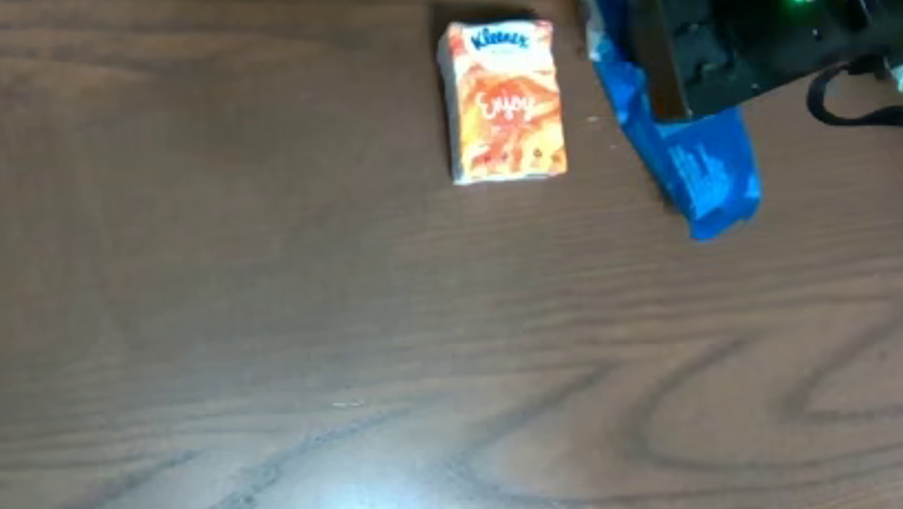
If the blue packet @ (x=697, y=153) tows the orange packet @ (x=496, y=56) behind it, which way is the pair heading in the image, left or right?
Right
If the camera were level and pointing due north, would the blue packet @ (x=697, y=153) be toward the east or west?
East
